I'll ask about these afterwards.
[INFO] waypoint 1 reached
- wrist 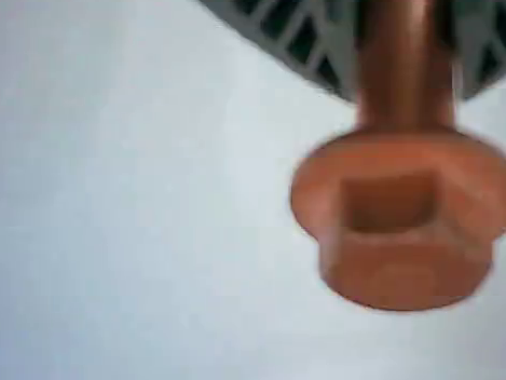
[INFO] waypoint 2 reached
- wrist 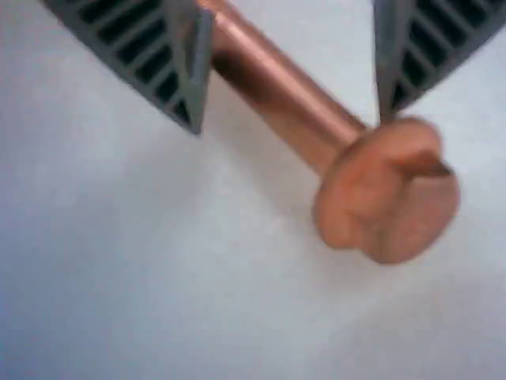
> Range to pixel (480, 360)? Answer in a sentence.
I'd say 0.178m.
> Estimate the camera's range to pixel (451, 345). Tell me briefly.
Estimated at 0.176m.
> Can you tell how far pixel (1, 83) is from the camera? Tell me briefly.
About 0.134m.
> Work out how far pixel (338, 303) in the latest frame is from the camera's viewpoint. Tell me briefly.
About 0.169m.
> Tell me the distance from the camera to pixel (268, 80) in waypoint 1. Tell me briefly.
Close to 0.157m.
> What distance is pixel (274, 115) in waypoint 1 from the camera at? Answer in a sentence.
I'd say 0.162m.
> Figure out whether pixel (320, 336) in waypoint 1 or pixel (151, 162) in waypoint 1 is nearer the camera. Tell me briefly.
Should be pixel (151, 162) in waypoint 1.
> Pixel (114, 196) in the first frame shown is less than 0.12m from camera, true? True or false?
False.
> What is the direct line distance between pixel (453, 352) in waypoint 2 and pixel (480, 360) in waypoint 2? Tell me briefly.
About 0.015m, straight-line.
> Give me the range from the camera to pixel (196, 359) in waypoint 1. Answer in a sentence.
The camera is 0.216m from pixel (196, 359) in waypoint 1.
